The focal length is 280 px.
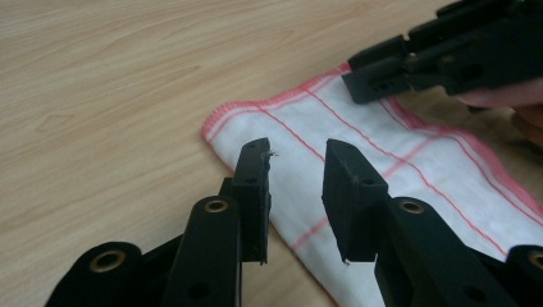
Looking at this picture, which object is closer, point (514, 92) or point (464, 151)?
point (514, 92)

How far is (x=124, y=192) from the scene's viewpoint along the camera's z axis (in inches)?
5.99

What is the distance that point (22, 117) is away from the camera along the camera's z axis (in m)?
0.174

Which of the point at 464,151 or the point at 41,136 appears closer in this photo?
the point at 41,136

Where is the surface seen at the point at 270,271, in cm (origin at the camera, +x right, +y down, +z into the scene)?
(0.0, 5.8, 13.6)

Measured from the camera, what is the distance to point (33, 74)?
0.196m

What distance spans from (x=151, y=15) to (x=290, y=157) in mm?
198

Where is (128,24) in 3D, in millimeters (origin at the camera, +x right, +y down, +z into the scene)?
(-125, -113, 240)

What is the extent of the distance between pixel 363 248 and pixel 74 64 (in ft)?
0.768

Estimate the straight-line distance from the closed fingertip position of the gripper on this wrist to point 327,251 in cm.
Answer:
5.2

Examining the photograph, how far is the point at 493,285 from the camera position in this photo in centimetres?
4.8

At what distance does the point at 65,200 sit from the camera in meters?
0.146

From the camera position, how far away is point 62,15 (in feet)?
0.783

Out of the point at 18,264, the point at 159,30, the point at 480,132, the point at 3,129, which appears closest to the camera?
the point at 18,264

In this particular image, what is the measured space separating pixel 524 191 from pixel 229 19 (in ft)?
0.863

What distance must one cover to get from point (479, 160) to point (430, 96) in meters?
0.064

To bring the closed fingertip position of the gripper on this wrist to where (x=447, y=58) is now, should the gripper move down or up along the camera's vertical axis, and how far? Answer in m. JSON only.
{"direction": "up", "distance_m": 0.056}

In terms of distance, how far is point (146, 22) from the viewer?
0.805 feet

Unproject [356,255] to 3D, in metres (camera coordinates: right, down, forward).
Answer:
(0.025, 0.030, 0.081)

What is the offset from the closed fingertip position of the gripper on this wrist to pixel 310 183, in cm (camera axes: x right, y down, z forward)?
(1.2, 0.9, 3.9)

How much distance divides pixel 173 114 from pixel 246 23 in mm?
126

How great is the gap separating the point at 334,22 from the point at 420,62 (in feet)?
0.483

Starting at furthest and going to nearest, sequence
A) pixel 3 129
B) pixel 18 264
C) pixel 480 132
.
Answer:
1. pixel 480 132
2. pixel 3 129
3. pixel 18 264

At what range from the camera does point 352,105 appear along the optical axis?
0.198 meters

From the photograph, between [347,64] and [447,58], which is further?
[347,64]

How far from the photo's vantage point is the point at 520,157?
0.638 ft

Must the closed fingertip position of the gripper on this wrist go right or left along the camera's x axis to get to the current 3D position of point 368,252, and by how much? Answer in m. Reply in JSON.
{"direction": "right", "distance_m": 0.018}
